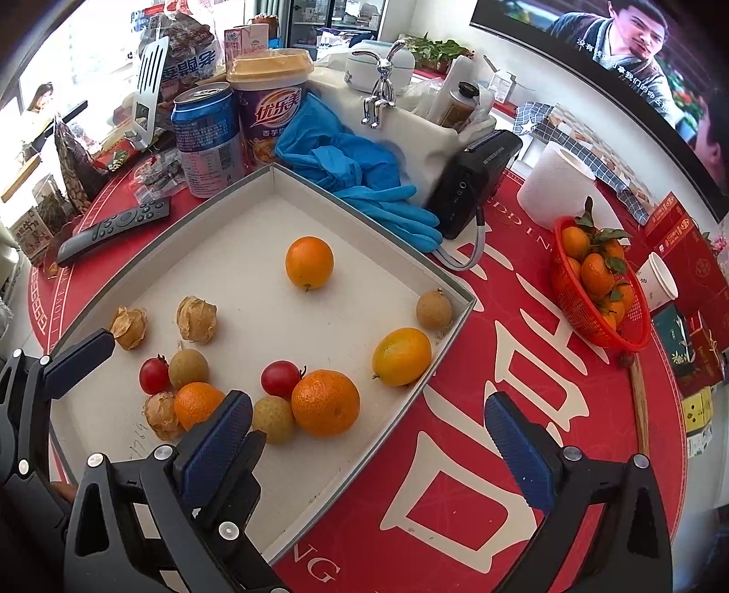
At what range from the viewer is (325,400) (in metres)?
0.14

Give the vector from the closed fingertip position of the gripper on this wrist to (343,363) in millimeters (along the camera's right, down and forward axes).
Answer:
(-17, -3, 52)

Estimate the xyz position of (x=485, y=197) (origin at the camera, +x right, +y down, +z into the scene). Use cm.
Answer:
(11.7, -11.3, 24.4)

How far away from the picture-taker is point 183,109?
0.496ft

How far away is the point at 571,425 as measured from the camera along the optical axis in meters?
0.18

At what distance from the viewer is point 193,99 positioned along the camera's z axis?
0.489 ft

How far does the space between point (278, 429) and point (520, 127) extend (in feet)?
5.06

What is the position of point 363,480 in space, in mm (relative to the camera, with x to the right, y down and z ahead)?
(-2, 103, 150)

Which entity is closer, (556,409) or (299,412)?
(299,412)

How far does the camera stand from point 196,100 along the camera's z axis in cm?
14.9

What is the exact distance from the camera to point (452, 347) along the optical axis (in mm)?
204

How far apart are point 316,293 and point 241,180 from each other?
119mm

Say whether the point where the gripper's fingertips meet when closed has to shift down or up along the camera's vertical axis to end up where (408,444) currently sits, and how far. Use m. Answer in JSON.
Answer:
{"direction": "down", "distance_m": 0.048}

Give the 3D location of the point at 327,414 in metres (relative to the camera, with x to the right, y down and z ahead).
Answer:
(-0.020, 0.052, 0.135)

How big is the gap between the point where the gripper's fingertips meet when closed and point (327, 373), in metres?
0.03

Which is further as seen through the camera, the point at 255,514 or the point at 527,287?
the point at 527,287

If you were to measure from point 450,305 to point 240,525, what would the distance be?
0.18m

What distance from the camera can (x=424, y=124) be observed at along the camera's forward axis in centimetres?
18.4

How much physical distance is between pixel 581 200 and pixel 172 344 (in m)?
0.43

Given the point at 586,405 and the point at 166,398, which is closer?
the point at 166,398

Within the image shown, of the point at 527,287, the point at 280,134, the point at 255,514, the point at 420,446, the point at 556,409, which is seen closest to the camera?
the point at 255,514

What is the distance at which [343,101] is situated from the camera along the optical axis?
205 millimetres

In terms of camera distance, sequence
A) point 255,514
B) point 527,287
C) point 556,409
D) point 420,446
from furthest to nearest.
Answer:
point 527,287 > point 556,409 > point 420,446 > point 255,514

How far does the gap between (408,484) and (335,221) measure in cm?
20.2

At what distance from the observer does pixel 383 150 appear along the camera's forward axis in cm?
21.8

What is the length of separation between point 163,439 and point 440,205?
0.915ft

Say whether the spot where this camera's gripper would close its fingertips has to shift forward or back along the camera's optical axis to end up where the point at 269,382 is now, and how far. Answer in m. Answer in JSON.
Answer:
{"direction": "forward", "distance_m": 0.020}
